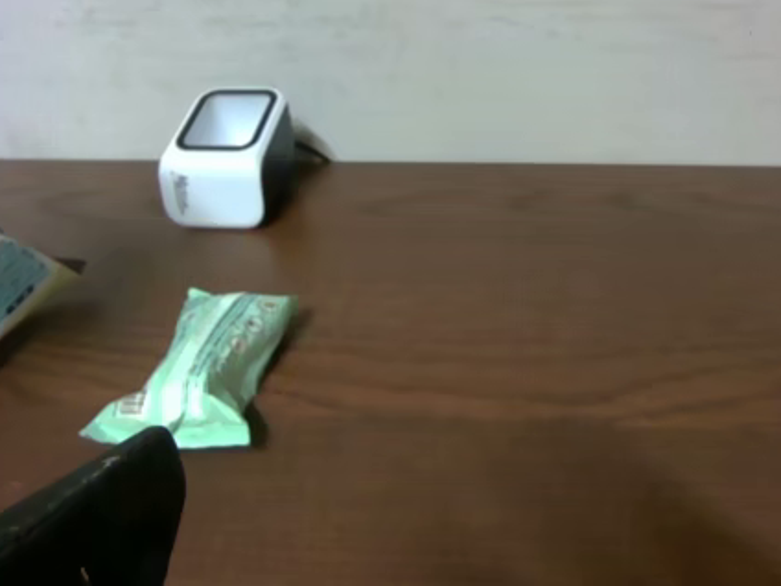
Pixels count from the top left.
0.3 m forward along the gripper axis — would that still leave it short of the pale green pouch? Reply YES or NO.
NO.
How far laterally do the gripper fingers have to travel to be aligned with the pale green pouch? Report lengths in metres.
Left 0.130 m.
